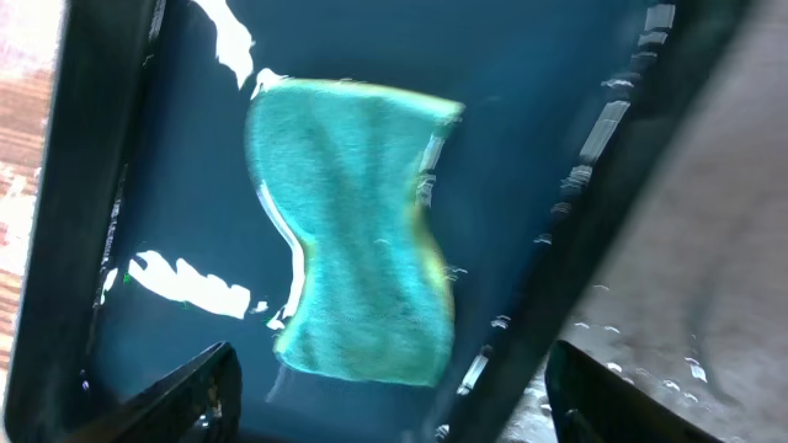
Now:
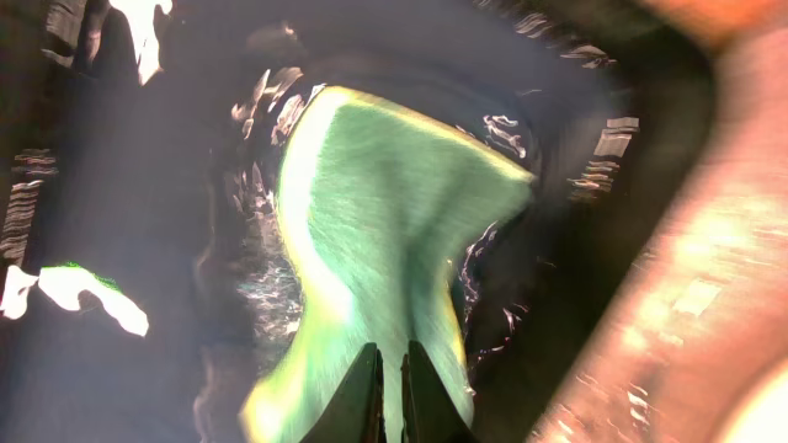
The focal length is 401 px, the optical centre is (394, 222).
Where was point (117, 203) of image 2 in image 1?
[201, 113]
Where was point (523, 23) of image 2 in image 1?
out of view
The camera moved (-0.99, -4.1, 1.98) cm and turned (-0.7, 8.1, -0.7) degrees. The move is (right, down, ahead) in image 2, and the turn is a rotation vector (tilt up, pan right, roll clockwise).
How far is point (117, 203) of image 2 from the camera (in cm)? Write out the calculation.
Match in image 1: (201, 113)
Lens distortion: small
Corrected for the turn = (201, 113) rotated by (0.7, -8.1, 0.7) degrees = (126, 95)
Shift in y = 95 - 203 = -108 px
Pixels from centre = 95 - 222 = -127 px
Depth = (focal length × move down - pixels from centre × move ahead) / shift = (401 × (-4.1) - (-127) × 1.98) / (-108) = (-1644.1 - (-251.46)) / (-108) = -1392.64 / (-108) = 12.9 cm
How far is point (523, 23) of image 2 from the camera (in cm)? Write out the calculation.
Match in image 1: out of view, so can't triangulate
Estimated depth ≈ 12.9 cm
